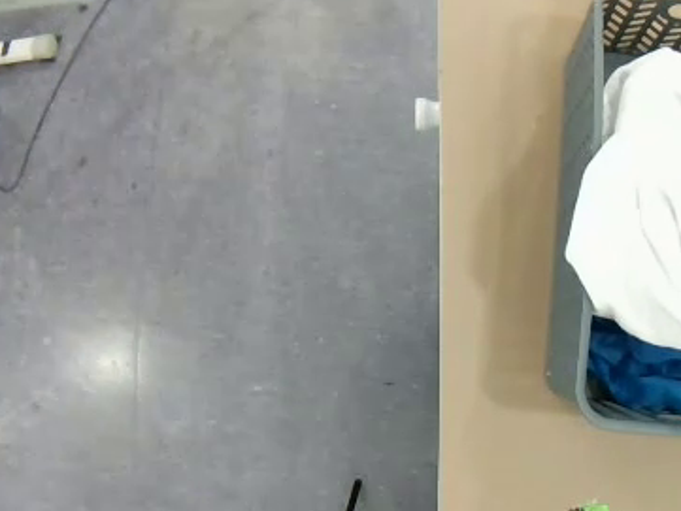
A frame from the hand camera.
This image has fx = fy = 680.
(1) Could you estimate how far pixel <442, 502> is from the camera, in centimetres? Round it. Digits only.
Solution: 48
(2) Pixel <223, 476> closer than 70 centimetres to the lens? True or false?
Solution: false
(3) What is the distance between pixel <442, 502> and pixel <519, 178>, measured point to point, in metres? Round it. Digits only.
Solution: 0.25
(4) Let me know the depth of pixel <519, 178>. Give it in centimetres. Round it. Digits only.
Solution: 51
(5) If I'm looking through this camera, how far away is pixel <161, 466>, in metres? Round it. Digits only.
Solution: 1.37
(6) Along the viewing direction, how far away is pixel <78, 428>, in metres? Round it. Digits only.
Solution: 1.39
